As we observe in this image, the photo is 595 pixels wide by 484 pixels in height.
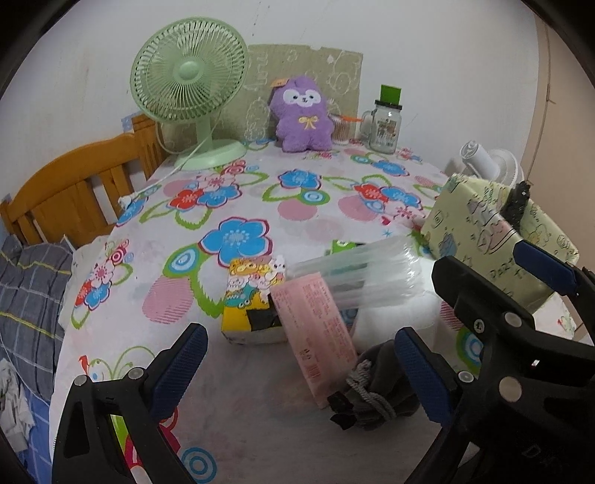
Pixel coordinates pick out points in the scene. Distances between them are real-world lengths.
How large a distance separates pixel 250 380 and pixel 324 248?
0.156m

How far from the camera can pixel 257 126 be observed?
0.543m

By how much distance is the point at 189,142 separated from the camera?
0.519 m

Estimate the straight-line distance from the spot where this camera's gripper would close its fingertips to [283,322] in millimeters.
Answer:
20

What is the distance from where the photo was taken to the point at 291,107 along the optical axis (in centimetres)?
43.7

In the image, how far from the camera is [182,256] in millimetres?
233

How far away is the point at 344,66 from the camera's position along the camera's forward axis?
0.455 metres

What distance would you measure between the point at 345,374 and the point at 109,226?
829 mm

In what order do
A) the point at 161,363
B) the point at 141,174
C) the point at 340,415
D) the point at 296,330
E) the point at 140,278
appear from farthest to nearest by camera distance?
the point at 141,174 > the point at 140,278 > the point at 296,330 > the point at 340,415 > the point at 161,363

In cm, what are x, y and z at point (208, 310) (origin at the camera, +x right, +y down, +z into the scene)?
(-8.1, 4.5, 18.8)

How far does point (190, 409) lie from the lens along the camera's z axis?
0.412ft

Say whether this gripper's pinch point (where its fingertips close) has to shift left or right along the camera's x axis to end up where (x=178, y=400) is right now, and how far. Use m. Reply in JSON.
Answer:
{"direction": "left", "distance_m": 0.050}

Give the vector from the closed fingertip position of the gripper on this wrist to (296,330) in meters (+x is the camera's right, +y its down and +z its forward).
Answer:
(-0.002, 0.011, 0.015)

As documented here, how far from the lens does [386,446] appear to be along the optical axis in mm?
110

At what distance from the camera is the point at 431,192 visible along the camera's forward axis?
377mm

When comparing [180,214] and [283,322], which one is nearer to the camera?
[283,322]

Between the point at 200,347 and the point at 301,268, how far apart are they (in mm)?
105

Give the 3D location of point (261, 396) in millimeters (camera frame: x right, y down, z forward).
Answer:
(-27, 96, 139)

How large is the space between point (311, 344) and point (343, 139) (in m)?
0.559

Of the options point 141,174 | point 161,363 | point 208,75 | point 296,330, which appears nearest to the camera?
point 161,363

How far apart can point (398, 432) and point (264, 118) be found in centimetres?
67.4

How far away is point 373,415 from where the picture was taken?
0.105 metres

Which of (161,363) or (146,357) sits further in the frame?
(146,357)

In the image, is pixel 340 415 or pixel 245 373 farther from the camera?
pixel 245 373

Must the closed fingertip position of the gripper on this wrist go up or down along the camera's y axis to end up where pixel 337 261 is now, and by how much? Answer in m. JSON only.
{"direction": "up", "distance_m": 0.034}

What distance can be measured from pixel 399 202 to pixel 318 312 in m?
0.265

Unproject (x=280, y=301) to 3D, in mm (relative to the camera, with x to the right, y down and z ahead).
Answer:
(-13, 28, 153)
